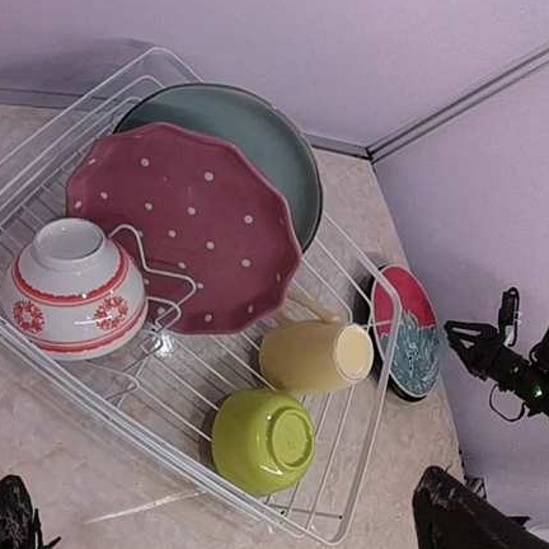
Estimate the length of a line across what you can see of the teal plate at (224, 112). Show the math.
Actual size ≈ 15.8 cm
Edge pixels: (155, 93), (321, 199)
Size in pixels = sqrt((321 - 155)^2 + (199 - 93)^2) = 197 px
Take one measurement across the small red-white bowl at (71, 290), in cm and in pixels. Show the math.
Actual size ≈ 9.7 cm
Edge pixels: (24, 248), (129, 340)
Size in pixels = sqrt((129 - 24)^2 + (340 - 248)^2) = 140 px
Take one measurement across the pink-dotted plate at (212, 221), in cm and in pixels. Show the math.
Actual size ≈ 18.6 cm
Edge pixels: (113, 135), (272, 312)
Size in pixels = sqrt((272 - 113)^2 + (312 - 135)^2) = 238 px
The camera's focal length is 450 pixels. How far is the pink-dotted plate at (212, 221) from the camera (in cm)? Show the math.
Distance from the camera = focal length * actual size / size in pixels = 450 * 18.6 / 238 = 35.2 cm
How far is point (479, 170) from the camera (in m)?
0.740
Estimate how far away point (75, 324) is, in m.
0.277
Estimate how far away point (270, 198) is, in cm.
31.0
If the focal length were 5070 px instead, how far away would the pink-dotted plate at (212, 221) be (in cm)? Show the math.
Distance from the camera = focal length * actual size / size in pixels = 5070 * 18.6 / 238 = 396.2 cm
